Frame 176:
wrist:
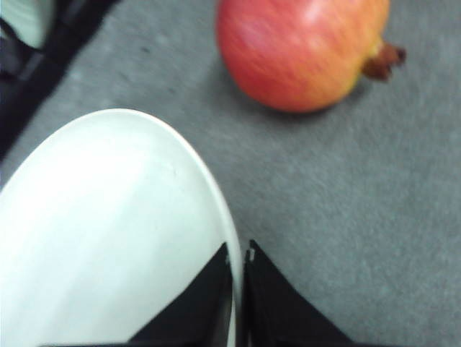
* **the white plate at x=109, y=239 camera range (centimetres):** 18
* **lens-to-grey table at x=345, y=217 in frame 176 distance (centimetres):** 16
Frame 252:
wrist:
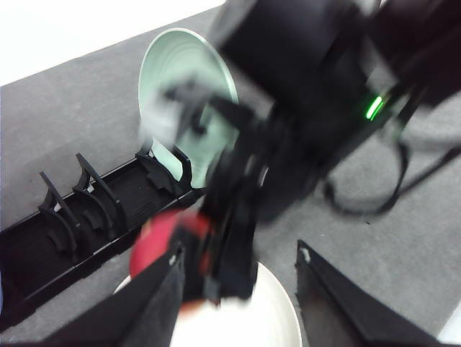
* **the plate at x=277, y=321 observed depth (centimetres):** 34
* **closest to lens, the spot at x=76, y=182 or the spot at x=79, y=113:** spot at x=76, y=182
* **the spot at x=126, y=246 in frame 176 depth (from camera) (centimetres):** 17
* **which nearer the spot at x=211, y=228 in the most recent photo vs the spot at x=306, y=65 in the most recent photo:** spot at x=306, y=65 in the most recent photo
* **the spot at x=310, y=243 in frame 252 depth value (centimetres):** 41
